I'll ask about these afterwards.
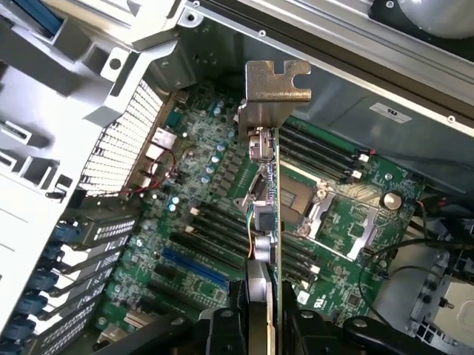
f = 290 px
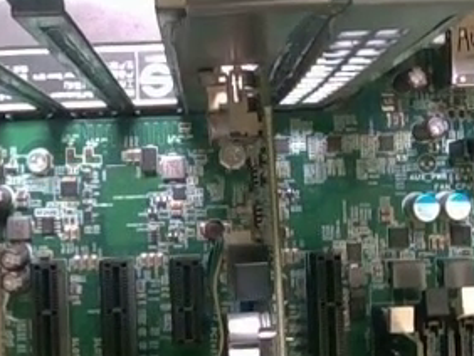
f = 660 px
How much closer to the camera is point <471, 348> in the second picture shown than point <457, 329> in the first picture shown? 4.9 centimetres.
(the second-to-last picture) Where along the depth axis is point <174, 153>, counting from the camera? 34.5 centimetres.
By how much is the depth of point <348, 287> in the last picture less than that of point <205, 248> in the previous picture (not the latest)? 13.2 centimetres.
